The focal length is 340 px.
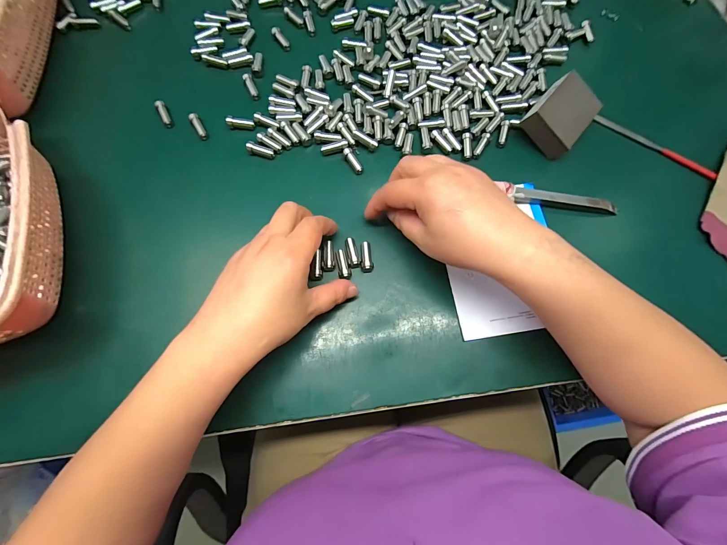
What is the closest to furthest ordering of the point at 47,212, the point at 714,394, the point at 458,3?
the point at 714,394 < the point at 47,212 < the point at 458,3

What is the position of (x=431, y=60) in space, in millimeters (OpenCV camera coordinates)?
(76, -236, 379)

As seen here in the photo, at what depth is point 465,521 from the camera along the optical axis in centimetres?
20.9

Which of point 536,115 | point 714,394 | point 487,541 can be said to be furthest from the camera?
point 536,115

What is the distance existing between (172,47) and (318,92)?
182mm

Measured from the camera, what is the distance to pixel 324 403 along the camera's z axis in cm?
27.3

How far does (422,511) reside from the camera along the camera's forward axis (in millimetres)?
219

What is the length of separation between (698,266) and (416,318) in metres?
0.286

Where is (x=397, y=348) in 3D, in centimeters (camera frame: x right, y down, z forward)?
(2.9, 6.4, 28.8)

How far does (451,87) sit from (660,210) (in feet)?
0.820

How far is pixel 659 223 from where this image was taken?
350mm

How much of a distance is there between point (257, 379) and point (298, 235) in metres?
0.123

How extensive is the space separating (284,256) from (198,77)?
271 mm

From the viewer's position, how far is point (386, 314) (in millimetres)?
297

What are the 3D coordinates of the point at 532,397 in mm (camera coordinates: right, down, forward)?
(238, 176, 477)

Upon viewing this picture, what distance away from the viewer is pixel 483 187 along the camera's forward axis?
245 millimetres

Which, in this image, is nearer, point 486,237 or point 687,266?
point 486,237

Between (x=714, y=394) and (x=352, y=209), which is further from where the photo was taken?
(x=352, y=209)

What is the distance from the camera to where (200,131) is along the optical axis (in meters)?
0.341

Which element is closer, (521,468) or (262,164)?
(521,468)

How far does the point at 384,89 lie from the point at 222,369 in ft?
1.042

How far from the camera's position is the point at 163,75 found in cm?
37.0

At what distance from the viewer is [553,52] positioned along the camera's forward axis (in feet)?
1.262
